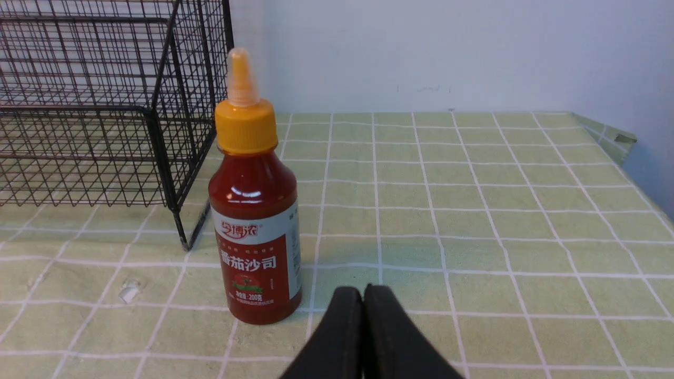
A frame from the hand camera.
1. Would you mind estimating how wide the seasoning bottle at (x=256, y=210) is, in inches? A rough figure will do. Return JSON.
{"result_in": 2}
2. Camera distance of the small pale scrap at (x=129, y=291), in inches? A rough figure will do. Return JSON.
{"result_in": 13}
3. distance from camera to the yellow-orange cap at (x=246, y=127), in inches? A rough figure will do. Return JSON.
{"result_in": 10}
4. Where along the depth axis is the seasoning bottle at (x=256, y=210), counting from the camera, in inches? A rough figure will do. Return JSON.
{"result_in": 10}
